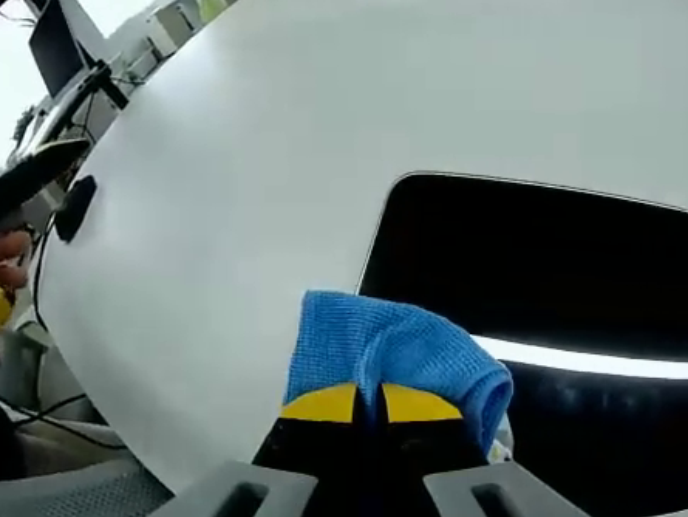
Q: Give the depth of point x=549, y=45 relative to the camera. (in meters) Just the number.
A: 0.201
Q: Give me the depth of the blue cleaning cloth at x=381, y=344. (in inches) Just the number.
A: 4.5
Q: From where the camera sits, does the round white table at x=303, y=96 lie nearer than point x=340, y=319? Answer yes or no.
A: No.
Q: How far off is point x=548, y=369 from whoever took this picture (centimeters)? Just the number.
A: 11.2
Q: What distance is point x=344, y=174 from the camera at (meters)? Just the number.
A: 0.202
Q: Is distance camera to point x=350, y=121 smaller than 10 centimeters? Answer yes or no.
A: No.
